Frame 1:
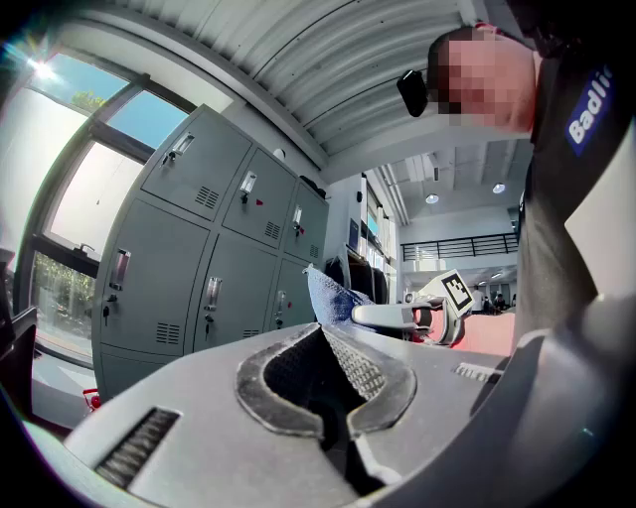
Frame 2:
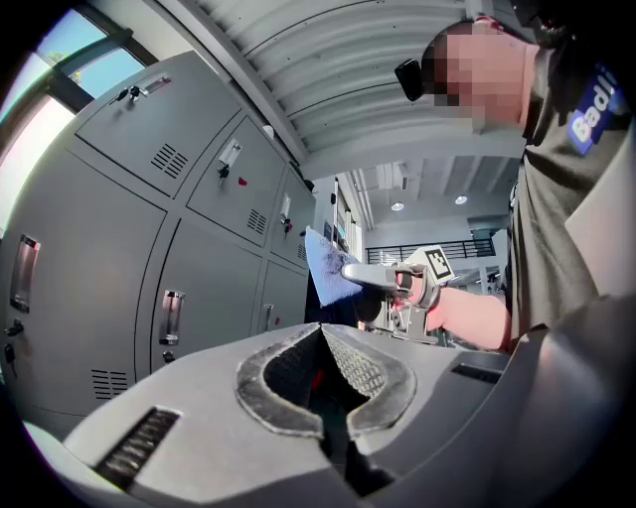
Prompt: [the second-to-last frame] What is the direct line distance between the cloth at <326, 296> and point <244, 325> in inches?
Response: Estimated: 18.2 inches.

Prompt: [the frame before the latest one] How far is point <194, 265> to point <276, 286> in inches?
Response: Close to 13.1 inches.

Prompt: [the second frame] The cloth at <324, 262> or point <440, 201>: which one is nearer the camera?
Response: That's the cloth at <324, 262>.

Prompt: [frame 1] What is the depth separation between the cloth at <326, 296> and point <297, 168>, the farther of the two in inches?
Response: Around 48.6 inches, I think.

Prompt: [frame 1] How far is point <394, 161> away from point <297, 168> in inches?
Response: roughly 40.2 inches

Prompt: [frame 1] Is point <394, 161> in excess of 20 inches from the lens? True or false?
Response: true

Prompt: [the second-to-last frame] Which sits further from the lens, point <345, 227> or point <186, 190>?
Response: Point <345, 227>.

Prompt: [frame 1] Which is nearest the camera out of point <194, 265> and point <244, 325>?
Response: The nearer one is point <194, 265>.

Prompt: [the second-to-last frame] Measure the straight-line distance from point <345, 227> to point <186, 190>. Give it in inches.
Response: About 74.1 inches.

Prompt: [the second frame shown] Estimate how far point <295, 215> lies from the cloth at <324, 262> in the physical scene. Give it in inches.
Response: roughly 19.7 inches

